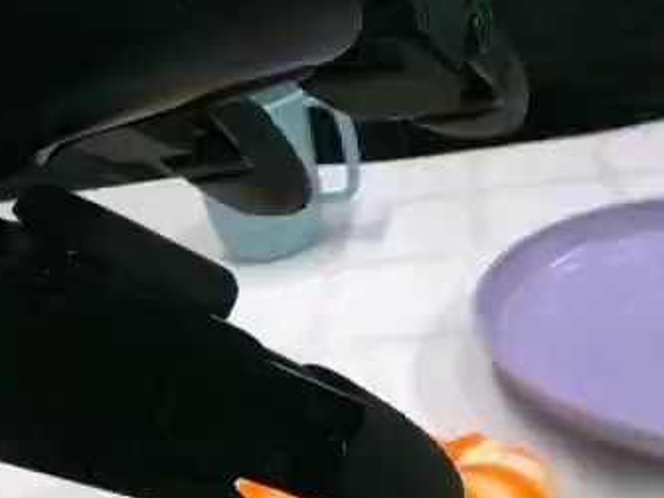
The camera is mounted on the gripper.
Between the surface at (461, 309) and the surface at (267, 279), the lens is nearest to the surface at (461, 309).
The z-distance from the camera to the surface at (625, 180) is fifty-one centimetres.
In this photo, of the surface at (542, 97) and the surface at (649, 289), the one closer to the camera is the surface at (649, 289).
